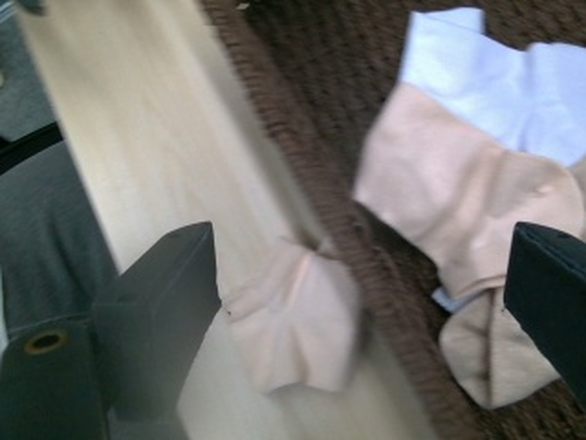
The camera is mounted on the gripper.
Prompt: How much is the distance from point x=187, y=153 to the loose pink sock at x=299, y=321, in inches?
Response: The actual distance between point x=187, y=153 and the loose pink sock at x=299, y=321 is close to 5.8 inches.

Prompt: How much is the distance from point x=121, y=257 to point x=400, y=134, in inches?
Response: The actual distance between point x=121, y=257 and point x=400, y=134 is close to 8.5 inches.

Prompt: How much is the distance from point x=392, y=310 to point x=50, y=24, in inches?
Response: The actual distance between point x=392, y=310 and point x=50, y=24 is close to 14.8 inches.

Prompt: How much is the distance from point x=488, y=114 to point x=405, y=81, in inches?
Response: The actual distance between point x=488, y=114 and point x=405, y=81 is close to 2.3 inches.

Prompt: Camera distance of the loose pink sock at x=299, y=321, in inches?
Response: From the viewpoint of this photo, the loose pink sock at x=299, y=321 is 10.3 inches away.

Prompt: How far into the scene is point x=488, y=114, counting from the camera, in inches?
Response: The camera sees point x=488, y=114 at a depth of 9.5 inches.

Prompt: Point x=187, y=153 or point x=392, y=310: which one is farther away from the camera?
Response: In terms of distance to the camera, between point x=187, y=153 and point x=392, y=310 the larger belongs to point x=187, y=153.

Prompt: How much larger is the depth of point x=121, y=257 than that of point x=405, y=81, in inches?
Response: Point x=121, y=257 sits deeper in the scene than point x=405, y=81, by 2.6 inches.

